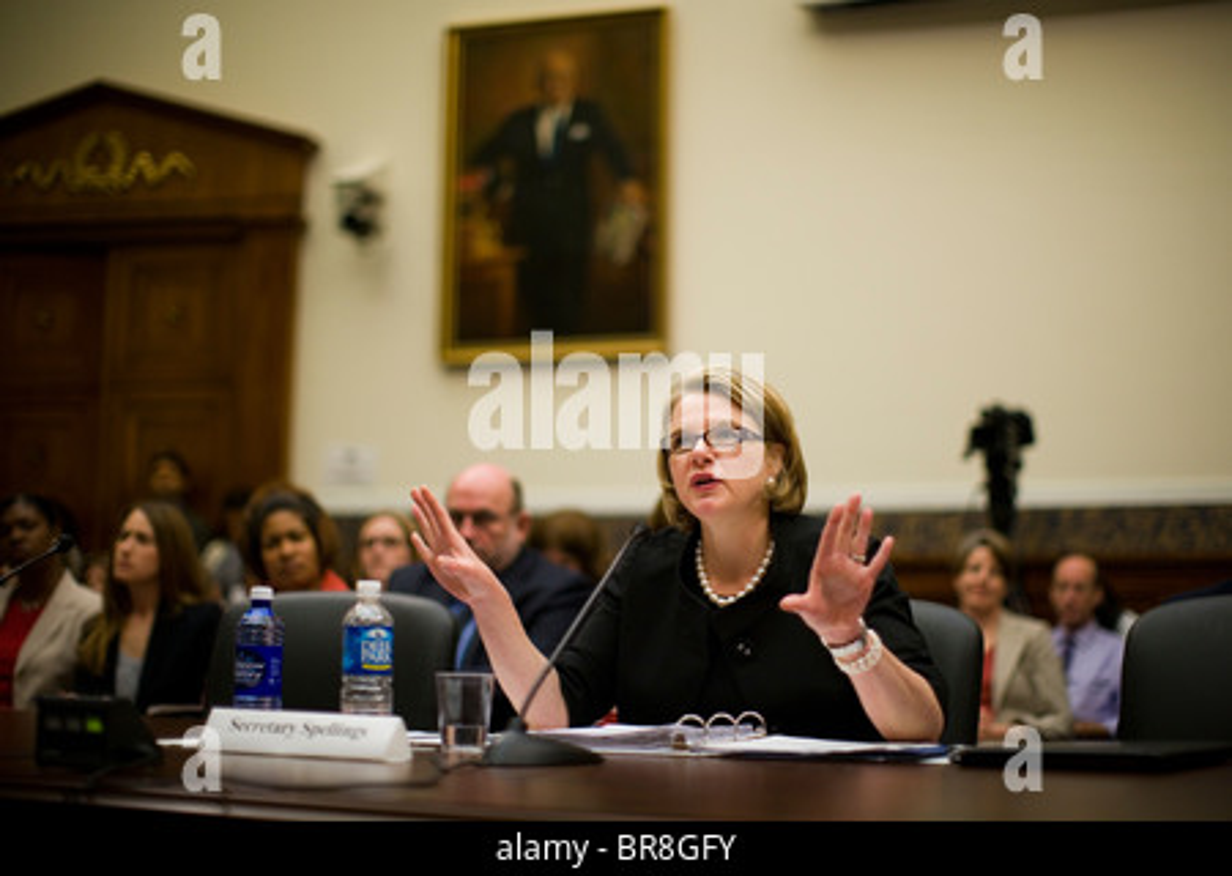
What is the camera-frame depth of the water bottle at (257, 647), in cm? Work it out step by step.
Edges: (260, 585), (256, 708)
Physical span across the line of sight ~ 21.7 cm
Span in the image = sqrt((260 - 256)**2 + (708 - 585)**2) = 123 px
Focal length ~ 1400 px
Depth = focal length * physical span / span in the image = 1400 * 21.7 / 123 = 247.0 cm
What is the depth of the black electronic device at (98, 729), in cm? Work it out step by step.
Edges: (34, 733), (153, 734)
Physical span across the line of sight ~ 14.5 cm
Span in the image = sqrt((153 - 34)**2 + (734 - 733)**2) = 119 px
Depth = focal length * physical span / span in the image = 1400 * 14.5 / 119 = 170.6 cm
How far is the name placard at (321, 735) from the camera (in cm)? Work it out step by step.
Edges: (208, 729), (409, 740)
Physical span across the line of sight ~ 26.0 cm
Span in the image = sqrt((409 - 208)**2 + (740 - 729)**2) = 201 px
Depth = focal length * physical span / span in the image = 1400 * 26.0 / 201 = 181.1 cm
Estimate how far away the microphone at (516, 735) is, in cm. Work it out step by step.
Edges: (645, 527), (483, 765)
Physical span across the line of sight ~ 37.3 cm
Span in the image = sqrt((645 - 483)**2 + (765 - 527)**2) = 288 px
Depth = focal length * physical span / span in the image = 1400 * 37.3 / 288 = 181.3 cm
